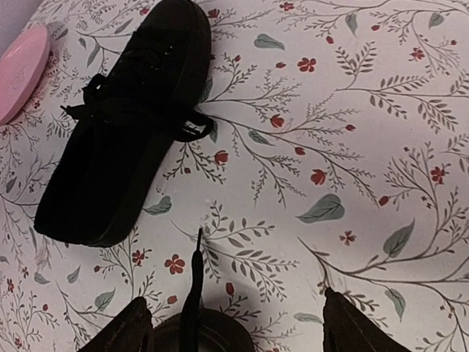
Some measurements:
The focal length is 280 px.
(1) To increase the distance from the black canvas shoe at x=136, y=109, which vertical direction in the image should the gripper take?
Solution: down
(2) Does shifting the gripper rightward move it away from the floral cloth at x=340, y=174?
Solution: no
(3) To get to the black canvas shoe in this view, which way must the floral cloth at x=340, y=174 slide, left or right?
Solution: left
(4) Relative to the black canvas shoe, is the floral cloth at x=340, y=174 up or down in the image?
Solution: down
